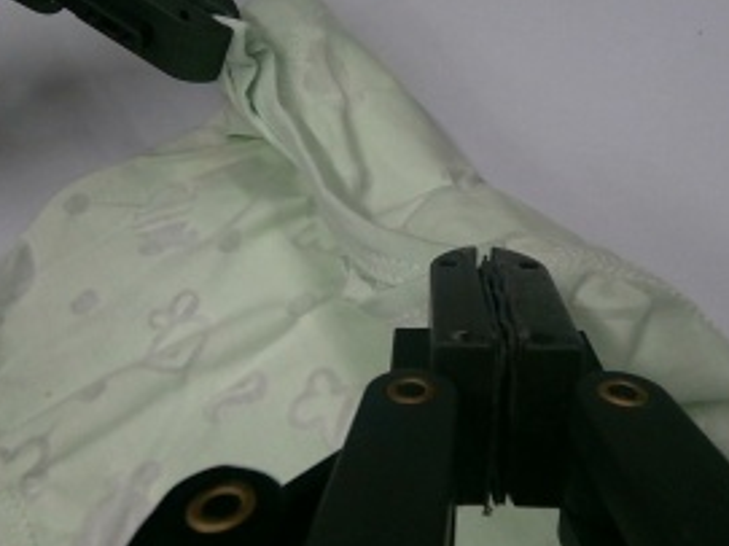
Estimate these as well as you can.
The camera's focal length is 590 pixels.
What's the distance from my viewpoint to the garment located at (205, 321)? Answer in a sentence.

The depth of the garment located at (205, 321) is 17.8 cm.

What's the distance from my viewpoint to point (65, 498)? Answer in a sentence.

The depth of point (65, 498) is 16.1 cm.

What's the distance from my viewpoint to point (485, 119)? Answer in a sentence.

The depth of point (485, 119) is 20.0 cm.

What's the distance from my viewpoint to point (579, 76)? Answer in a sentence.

The depth of point (579, 76) is 20.3 cm.

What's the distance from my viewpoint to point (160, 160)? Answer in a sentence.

The depth of point (160, 160) is 21.6 cm.

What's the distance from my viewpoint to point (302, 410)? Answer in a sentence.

The depth of point (302, 410) is 15.8 cm.

